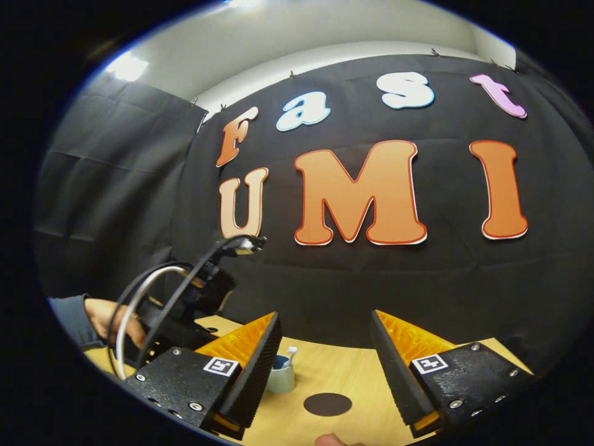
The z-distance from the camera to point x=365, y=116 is 0.48m.
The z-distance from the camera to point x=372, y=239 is 0.44m.
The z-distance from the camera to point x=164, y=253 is 0.81m.
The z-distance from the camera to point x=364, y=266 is 0.44m.
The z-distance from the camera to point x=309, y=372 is 0.34m.
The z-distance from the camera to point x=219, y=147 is 0.87m.
